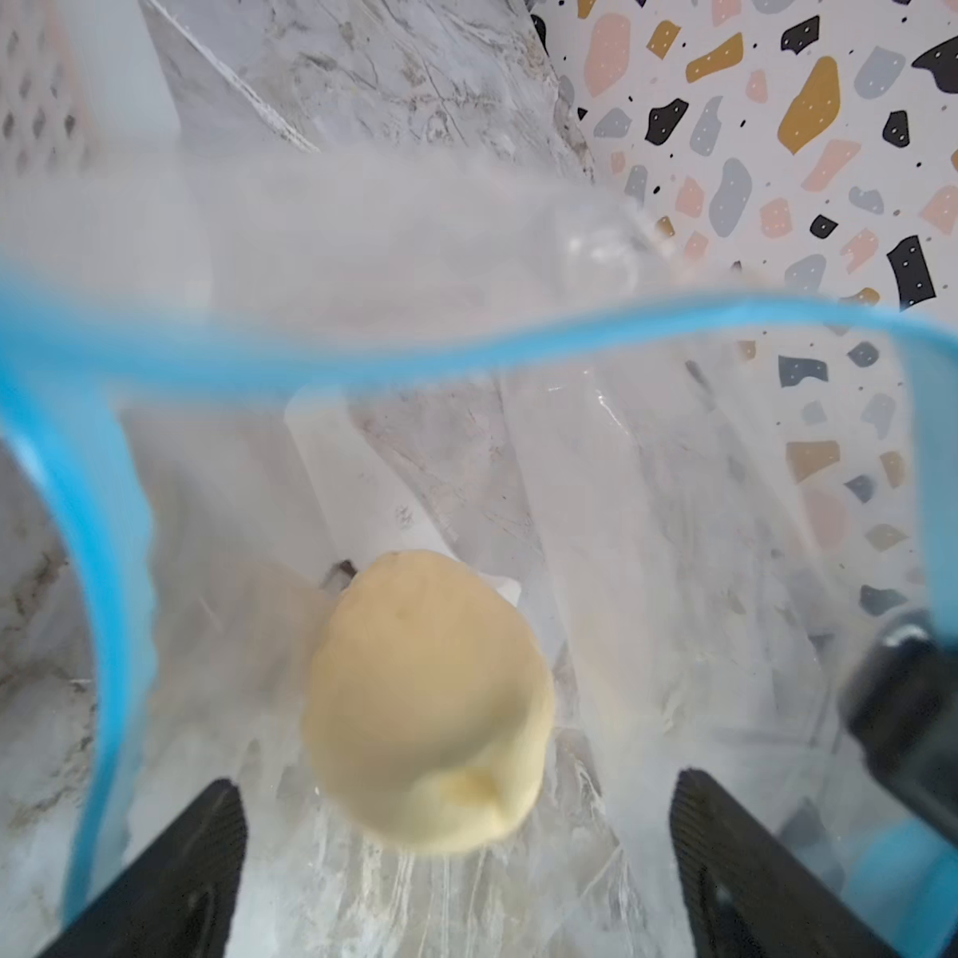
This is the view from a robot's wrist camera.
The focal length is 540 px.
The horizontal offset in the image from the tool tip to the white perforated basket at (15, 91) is 11.2cm left.
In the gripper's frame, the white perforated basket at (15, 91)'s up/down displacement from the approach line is 11.5cm up.
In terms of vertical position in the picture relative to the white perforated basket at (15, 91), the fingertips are further down.
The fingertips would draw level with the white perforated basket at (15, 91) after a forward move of 10.9cm.
